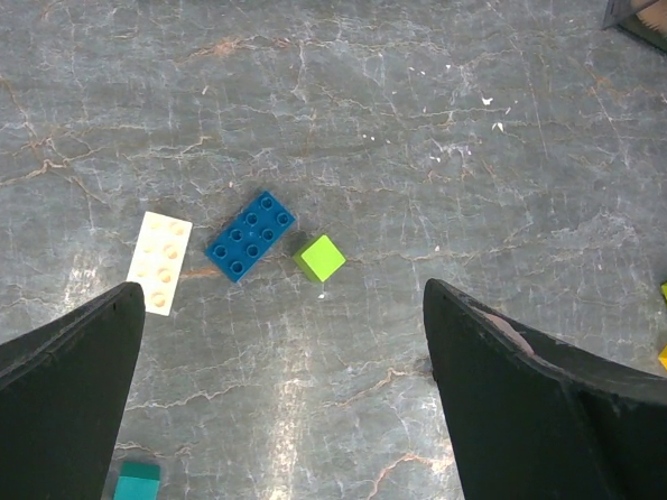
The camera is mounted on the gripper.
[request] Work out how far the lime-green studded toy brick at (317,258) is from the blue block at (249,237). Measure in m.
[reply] Close to 0.051 metres.
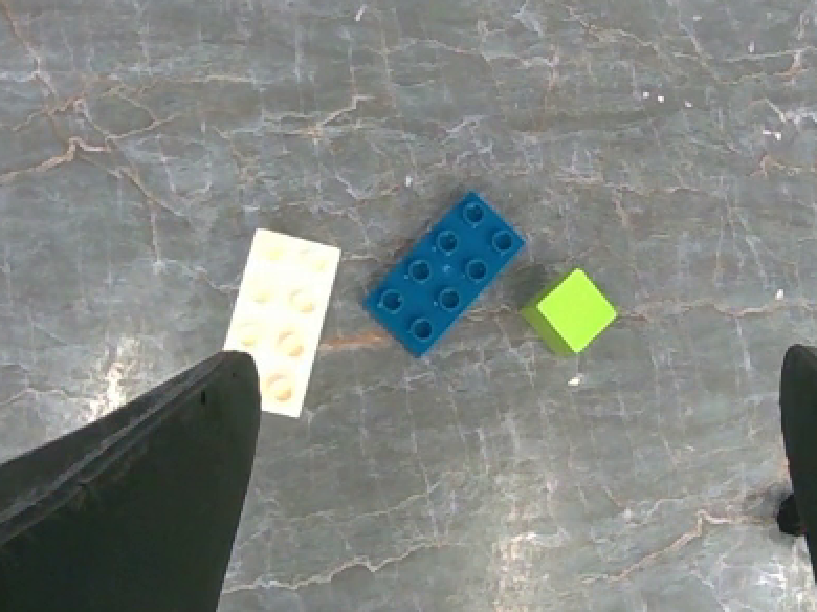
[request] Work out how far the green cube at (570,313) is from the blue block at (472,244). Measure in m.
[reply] Close to 0.048 metres.
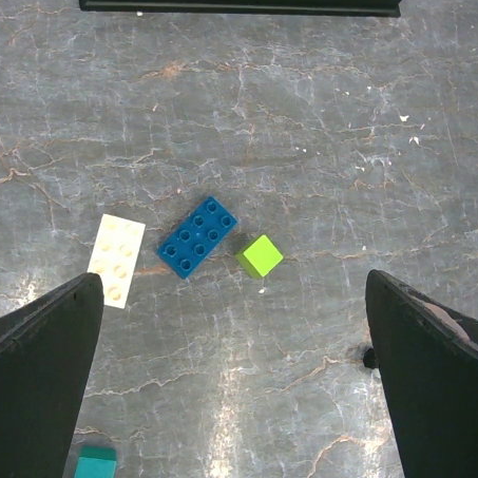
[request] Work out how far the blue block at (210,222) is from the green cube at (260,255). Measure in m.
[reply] Close to 0.048 metres.
